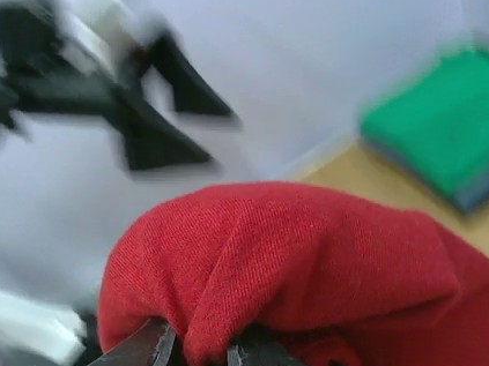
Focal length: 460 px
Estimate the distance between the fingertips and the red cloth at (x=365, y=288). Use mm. 53 millimetres from the fingertips.
